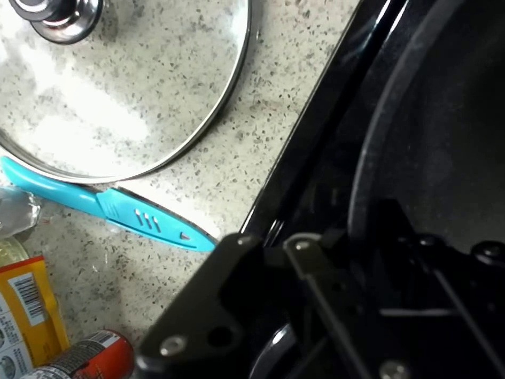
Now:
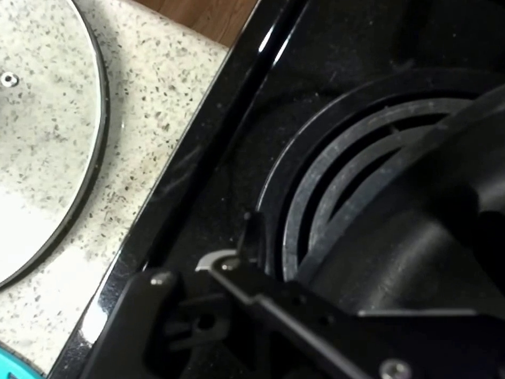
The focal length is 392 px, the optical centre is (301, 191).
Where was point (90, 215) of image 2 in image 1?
[239, 99]
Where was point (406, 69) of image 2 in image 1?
out of view
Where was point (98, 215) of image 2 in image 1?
[247, 98]
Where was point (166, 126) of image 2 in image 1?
[307, 13]
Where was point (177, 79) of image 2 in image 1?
out of view
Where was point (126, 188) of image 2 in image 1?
[271, 73]
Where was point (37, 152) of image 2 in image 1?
[185, 42]
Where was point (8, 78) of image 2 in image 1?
out of view
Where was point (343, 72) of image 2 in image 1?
out of view
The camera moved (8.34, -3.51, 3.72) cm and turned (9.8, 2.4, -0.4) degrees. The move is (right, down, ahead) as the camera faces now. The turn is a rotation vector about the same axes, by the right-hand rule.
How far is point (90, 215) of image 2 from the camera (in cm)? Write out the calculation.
Same point in image 1: (239, 99)
Lens distortion: small
With the camera's turn undone = (239, 99) rotated by (-9.8, -2.4, 0.4) degrees = (224, 167)
Shift in x = 224 - 90 = 134 px
Pixels from centre = 224 - 301 = -77 px
Depth = (focal length × move right - pixels from centre × move ahead) / shift = (392 × 8.34 - (-77) × 3.72) / 134 = (3269.28 - (-286.44)) / 134 = 3555.72 / 134 = 26.5 cm
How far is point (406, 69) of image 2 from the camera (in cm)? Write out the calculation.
Same point in image 1: out of view, so can't triangulate
Estimated depth ≈ 19.9 cm
